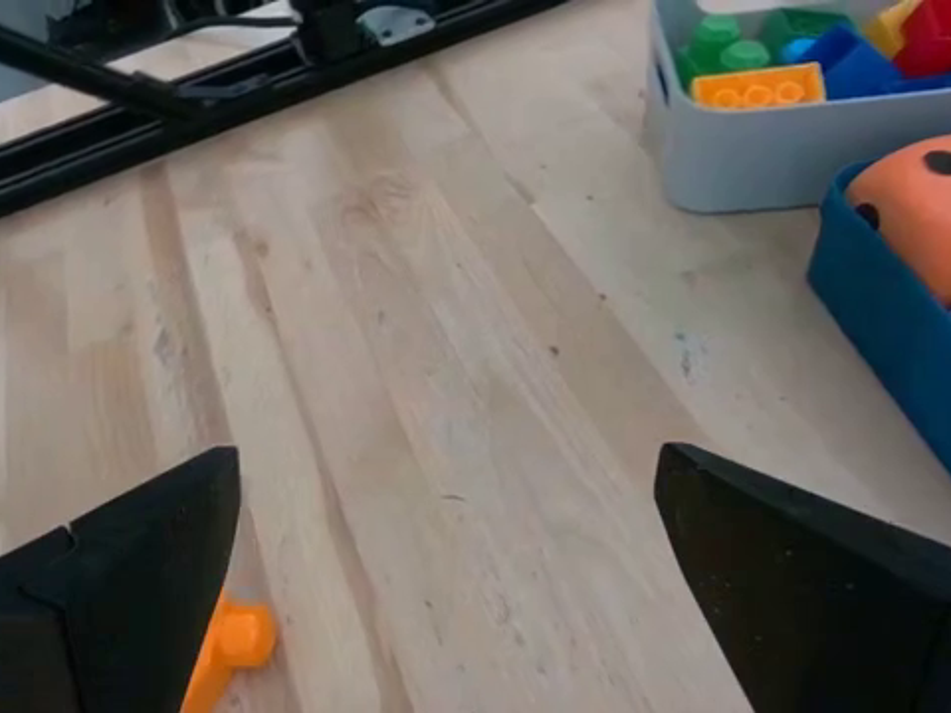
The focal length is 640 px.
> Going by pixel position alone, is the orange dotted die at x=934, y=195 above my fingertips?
yes
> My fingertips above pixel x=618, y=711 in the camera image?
yes
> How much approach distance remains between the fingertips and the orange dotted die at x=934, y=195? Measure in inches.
approximately 7.7 inches
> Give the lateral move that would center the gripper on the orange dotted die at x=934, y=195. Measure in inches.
9.2 inches to the right
